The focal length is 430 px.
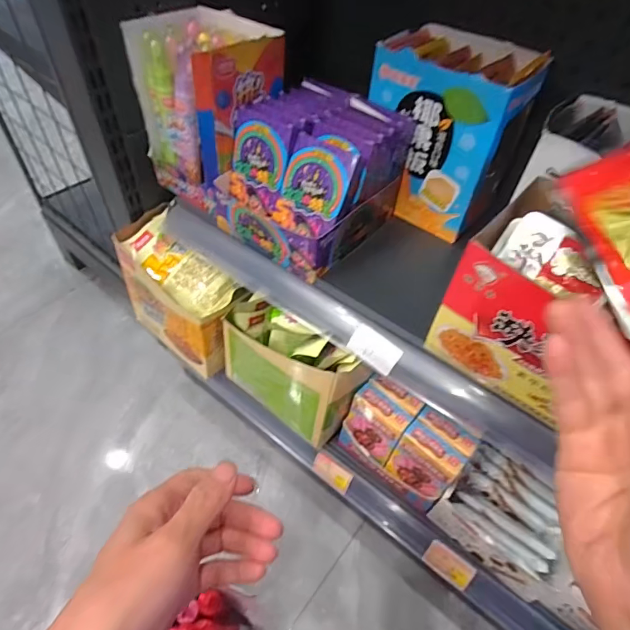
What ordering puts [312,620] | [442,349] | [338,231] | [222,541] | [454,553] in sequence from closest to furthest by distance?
1. [222,541]
2. [442,349]
3. [338,231]
4. [454,553]
5. [312,620]

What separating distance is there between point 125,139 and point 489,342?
466mm

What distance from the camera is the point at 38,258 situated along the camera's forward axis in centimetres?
104.6

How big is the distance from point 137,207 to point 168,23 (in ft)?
0.73

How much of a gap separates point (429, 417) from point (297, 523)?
31.0cm

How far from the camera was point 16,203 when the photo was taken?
117.6cm

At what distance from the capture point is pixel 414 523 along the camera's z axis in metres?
0.52

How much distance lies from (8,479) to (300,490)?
0.47m

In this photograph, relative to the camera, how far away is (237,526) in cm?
26.2

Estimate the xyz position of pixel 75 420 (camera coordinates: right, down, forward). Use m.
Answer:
(-0.422, 0.186, 0.755)

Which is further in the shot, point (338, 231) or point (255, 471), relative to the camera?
point (255, 471)

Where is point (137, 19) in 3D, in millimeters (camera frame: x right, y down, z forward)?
(-186, -310, 449)

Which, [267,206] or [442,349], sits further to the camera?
[267,206]

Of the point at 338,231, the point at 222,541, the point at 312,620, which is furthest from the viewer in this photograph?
the point at 312,620

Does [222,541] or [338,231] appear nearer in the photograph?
[222,541]

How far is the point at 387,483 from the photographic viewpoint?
521 millimetres

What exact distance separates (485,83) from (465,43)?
152mm

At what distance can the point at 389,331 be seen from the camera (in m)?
0.43

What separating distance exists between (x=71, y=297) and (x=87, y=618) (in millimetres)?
896

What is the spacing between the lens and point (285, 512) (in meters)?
0.66

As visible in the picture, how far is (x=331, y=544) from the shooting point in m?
0.64

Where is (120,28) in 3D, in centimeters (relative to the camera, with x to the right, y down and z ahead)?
(-20.0, -29.5, 44.1)

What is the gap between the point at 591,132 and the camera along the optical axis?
1.401ft
